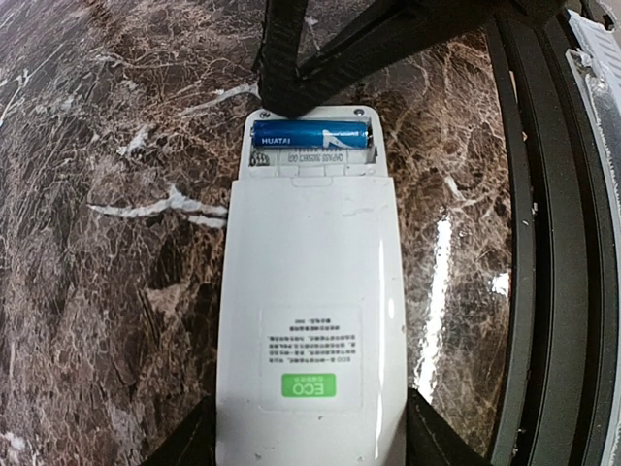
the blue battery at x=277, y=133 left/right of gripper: left
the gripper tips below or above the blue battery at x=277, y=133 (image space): below
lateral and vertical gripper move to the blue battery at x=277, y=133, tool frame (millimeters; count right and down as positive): [-12, -73]
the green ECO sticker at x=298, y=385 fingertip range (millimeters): 15
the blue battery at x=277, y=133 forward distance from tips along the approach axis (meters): 0.06
